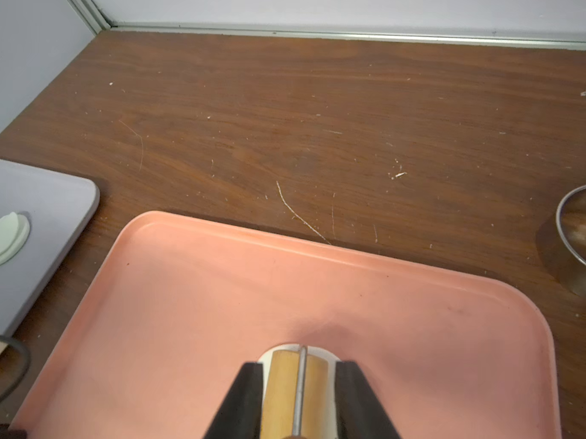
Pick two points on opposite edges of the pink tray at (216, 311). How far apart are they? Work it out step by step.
True size ≈ 41.7 cm
Edges: (60, 340), (552, 340)
Size in pixels = 552 - 60 = 492 px
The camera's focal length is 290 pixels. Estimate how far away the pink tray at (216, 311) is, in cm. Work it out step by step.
Distance = focal length * true size / size in pixels = 290 * 41.7 / 492 = 24.6 cm
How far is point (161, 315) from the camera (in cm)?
27.9
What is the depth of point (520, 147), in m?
0.287
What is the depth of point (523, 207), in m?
0.258
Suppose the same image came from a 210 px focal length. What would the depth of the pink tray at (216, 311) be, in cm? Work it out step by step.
Distance = focal length * true size / size in pixels = 210 * 41.7 / 492 = 17.8 cm
